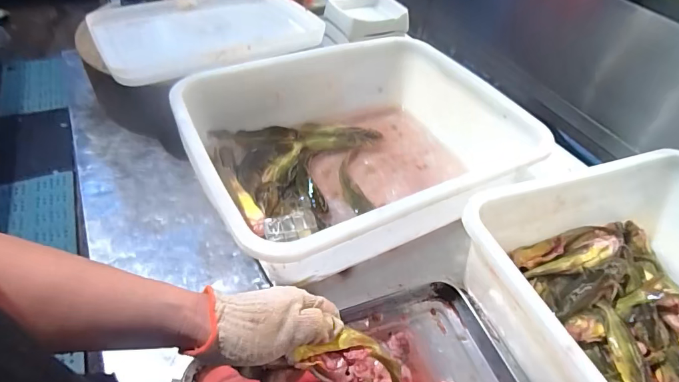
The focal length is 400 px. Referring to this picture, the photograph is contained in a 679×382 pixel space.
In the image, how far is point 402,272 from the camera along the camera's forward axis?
0.514 m

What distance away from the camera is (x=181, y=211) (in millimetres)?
577

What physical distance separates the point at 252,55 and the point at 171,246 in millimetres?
314

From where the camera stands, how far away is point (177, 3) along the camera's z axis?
2.516ft

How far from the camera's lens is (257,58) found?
2.051ft

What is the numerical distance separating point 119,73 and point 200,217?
23.4cm

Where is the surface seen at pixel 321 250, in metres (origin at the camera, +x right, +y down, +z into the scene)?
(-0.018, 0.057, 0.389)

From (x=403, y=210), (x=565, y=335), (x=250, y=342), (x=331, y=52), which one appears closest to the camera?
(x=250, y=342)

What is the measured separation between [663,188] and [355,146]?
44.5 cm

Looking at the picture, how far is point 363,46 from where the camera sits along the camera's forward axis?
0.675 meters

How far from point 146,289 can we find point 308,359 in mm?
136

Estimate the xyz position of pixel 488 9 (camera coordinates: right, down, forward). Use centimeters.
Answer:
(62.2, -75.8, 166.7)

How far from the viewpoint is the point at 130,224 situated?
21.97 inches

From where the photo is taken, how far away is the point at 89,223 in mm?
552

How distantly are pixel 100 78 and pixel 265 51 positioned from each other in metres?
0.287

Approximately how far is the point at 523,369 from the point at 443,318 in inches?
3.88

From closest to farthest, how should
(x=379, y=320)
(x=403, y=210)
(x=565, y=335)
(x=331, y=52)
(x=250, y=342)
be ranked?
(x=250, y=342) < (x=565, y=335) < (x=403, y=210) < (x=379, y=320) < (x=331, y=52)

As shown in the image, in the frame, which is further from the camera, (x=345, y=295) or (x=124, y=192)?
(x=124, y=192)

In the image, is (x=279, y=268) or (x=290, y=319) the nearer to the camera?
(x=290, y=319)

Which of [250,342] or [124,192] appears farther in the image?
[124,192]

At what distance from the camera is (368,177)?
63.7cm

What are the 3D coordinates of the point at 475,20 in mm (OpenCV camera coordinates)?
(606, -758, 1778)

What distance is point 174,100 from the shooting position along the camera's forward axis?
0.535 m
